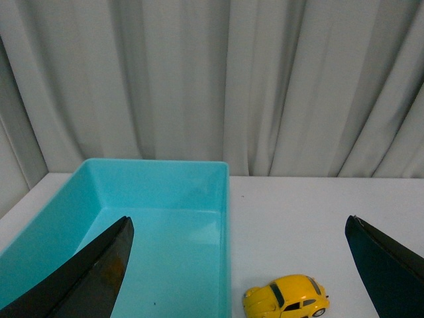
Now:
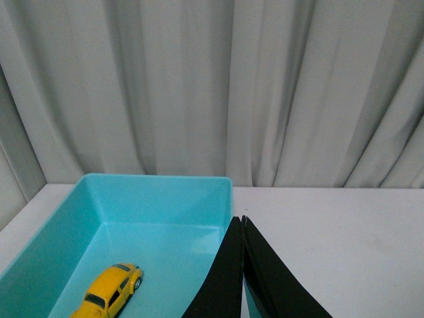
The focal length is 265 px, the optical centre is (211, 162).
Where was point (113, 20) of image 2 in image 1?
[116, 11]
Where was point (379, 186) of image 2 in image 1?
[372, 176]
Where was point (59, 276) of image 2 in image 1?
[61, 253]
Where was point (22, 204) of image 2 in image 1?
[25, 191]
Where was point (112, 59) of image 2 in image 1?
[114, 48]
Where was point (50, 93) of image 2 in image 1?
[54, 82]
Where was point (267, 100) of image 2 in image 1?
[263, 90]
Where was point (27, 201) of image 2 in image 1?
[29, 188]
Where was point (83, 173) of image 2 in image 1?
[85, 159]
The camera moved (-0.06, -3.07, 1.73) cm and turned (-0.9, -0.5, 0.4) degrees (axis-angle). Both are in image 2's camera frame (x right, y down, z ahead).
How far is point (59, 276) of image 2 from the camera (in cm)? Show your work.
Same point in image 1: (61, 253)
Lens distortion: small
With the camera's turn undone = (61, 253) rotated by (0.9, 0.5, -0.4) degrees = (65, 249)
Disparity in y = 249 - 276 = -27 px
Pixels from centre = 249 - 162 = 87 px
Depth = (focal length * move down - pixels from centre * move ahead) / disparity = (265 * (-3.07) - 87 * 1.73) / (-27) = (-813.55 - 150.51) / (-27) = -964.06 / (-27) = 35.7 cm
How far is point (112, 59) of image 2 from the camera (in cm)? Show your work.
Same point in image 1: (114, 48)
Lens distortion: small
With the camera's turn undone = (114, 48) rotated by (0.9, 0.5, -0.4) degrees = (115, 44)
Disparity in y = 44 - 59 = -15 px
Pixels from centre = 44 - 162 = -118 px
Depth = (focal length * move down - pixels from centre * move ahead) / disparity = (265 * (-3.07) - (-118) * 1.73) / (-15) = (-813.55 - (-204.14)) / (-15) = -609.41 / (-15) = 40.6 cm
